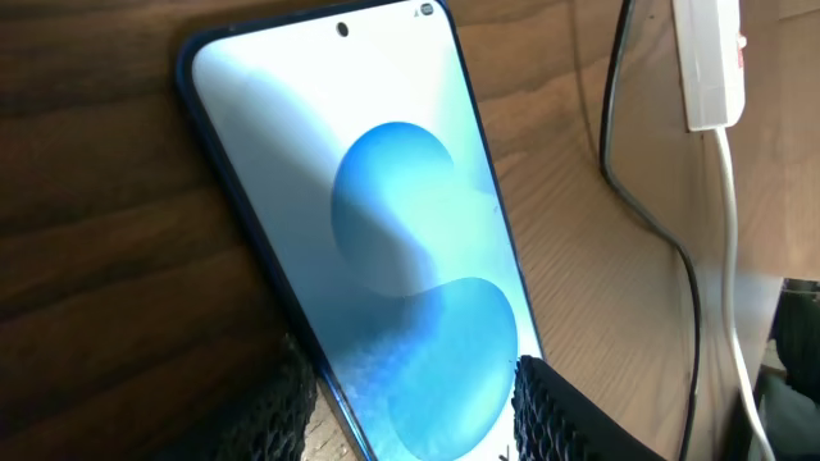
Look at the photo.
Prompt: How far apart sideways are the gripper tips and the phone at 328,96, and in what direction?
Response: Approximately 17 mm left.

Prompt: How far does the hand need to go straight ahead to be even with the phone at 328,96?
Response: Around 21 mm forward.

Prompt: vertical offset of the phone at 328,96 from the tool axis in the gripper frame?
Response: Should be 59 mm up.

